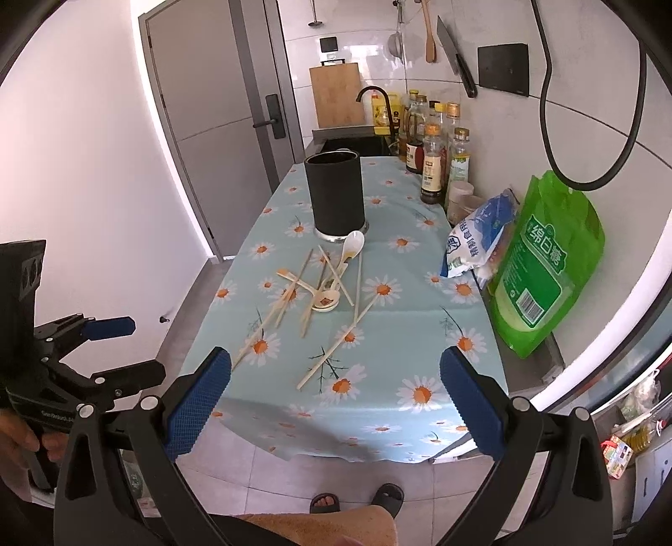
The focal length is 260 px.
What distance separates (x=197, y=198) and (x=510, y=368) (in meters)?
1.954

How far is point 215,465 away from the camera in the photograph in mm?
885

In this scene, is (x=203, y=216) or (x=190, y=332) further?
(x=203, y=216)

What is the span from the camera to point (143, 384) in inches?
4.81

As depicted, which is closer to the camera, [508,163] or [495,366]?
[495,366]

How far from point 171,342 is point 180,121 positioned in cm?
145.5

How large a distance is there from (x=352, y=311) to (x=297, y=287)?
10.9 centimetres

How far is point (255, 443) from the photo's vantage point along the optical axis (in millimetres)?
499

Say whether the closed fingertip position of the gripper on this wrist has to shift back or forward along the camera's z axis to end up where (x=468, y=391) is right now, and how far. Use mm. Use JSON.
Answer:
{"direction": "back", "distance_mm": 51}

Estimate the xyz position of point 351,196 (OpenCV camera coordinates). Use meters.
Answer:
(0.034, -0.153, 0.465)

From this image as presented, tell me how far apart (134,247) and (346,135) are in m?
1.383

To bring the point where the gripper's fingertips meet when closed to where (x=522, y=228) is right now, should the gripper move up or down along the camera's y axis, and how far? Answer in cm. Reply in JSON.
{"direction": "up", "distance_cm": 10.3}

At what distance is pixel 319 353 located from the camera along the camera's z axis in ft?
1.114

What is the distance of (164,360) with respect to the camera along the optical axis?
1.336m

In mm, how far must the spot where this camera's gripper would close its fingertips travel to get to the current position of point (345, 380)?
198

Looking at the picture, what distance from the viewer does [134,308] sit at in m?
1.197

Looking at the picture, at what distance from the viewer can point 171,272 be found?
1.554 metres

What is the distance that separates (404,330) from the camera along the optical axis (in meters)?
0.348

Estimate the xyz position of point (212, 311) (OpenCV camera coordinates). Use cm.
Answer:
(-21.4, 5.7, 42.2)

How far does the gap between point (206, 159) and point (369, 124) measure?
1051mm

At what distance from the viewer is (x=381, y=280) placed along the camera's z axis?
42.4cm

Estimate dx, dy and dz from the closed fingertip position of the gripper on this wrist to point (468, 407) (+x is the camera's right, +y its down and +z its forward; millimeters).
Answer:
(48, 10, -53)

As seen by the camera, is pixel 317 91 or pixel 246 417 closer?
pixel 246 417

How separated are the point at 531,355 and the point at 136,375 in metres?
0.432

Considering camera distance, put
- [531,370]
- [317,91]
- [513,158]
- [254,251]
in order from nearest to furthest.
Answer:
[531,370] < [513,158] < [254,251] < [317,91]

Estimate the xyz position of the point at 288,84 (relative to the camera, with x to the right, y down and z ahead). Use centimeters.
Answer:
(-24.0, -104.1, 108.0)

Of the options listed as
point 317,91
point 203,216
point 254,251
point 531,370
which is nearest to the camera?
point 531,370
